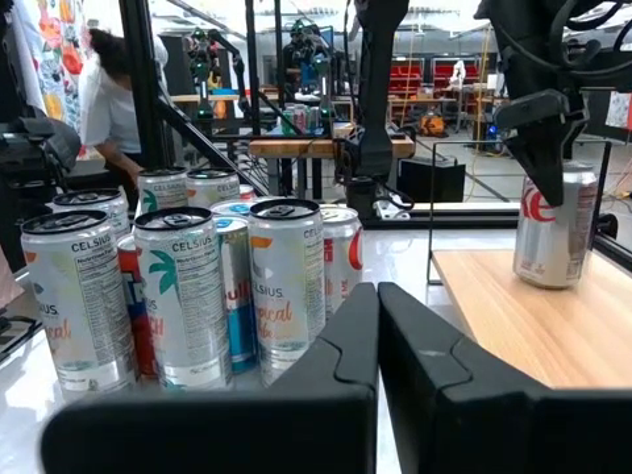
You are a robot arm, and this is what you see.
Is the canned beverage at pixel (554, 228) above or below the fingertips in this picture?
Above
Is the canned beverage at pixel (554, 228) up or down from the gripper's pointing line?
Down
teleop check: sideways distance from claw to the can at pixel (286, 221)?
0.044 metres left
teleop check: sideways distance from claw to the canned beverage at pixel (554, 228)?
0.208 metres right
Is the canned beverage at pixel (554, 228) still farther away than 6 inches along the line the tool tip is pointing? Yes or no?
Yes
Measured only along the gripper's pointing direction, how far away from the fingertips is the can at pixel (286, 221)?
0.200 metres
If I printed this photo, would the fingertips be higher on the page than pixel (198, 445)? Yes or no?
Yes
